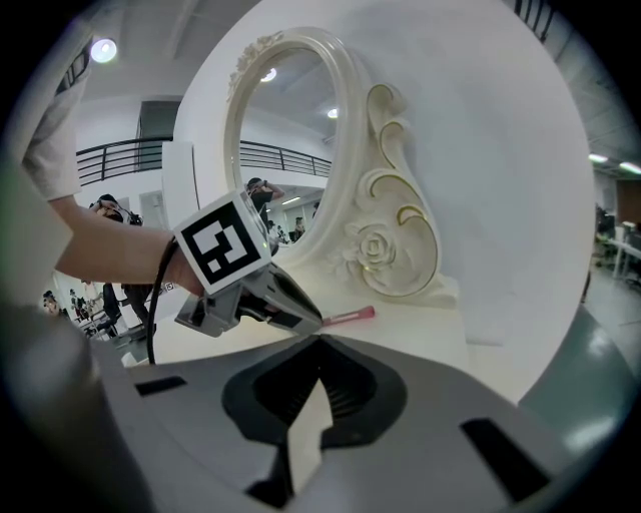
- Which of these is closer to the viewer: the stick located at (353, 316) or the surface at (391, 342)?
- the surface at (391, 342)
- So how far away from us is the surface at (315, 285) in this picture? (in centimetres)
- 33.3 cm
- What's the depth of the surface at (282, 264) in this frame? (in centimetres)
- 36.8 cm
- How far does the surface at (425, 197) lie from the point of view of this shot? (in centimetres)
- 16.3 cm
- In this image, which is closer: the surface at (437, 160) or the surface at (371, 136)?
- the surface at (437, 160)
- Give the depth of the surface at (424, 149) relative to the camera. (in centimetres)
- 14.5 cm
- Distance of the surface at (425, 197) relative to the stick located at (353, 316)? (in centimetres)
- 18.9 cm
